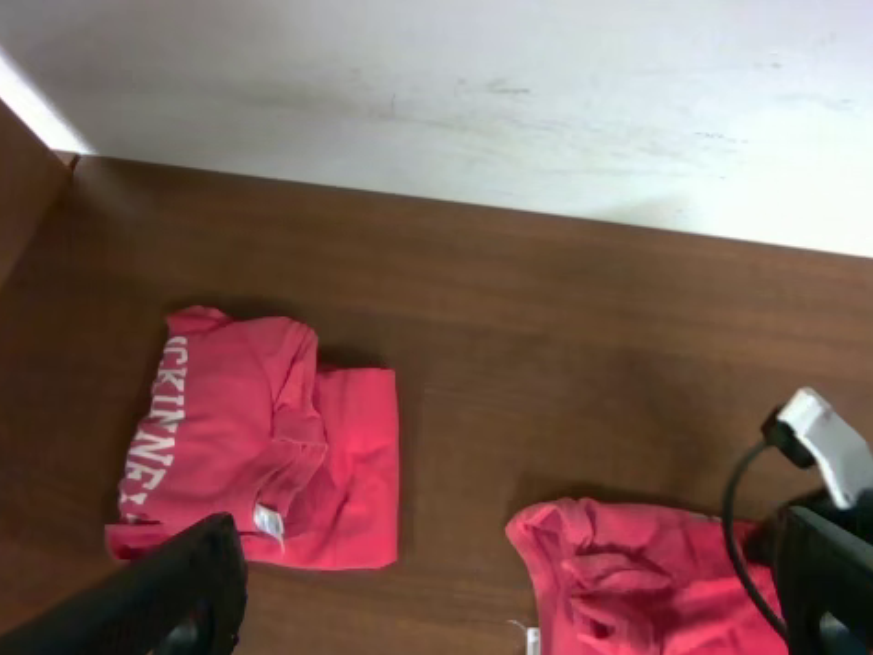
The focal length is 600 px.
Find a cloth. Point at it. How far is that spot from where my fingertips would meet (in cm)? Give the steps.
Where the fingertips would meet: at (509, 543), depth ≈ 9.5 cm
Cloth: at (265, 440), depth ≈ 51.9 cm
Ahead = object depth − fingertip depth = 51.9 − 9.5 = 42.4 cm
Right of the fingertips ≈ -21.7 cm
Down from the fingertips ≈ 6.1 cm
Total distance = √(ahead² + right² + down²) = √(42.4² + (-21.7)² + 6.1²) = 48.0 cm
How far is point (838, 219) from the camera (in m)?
0.609
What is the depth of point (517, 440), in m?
0.564
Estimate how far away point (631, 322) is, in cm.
61.8
